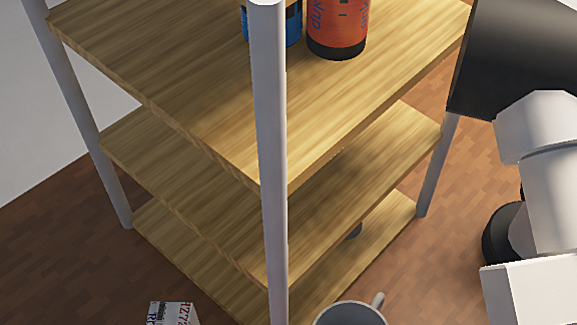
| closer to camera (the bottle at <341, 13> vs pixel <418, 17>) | the bottle at <341, 13> |
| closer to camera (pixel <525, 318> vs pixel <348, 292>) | pixel <525, 318> |
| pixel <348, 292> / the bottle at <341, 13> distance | 0.403 m |
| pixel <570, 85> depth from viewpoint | 0.366 m |
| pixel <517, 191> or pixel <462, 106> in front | pixel <462, 106> |
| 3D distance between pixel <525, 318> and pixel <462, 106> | 0.156 m |
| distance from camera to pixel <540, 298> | 0.351 m |
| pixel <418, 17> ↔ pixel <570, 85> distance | 0.193 m |
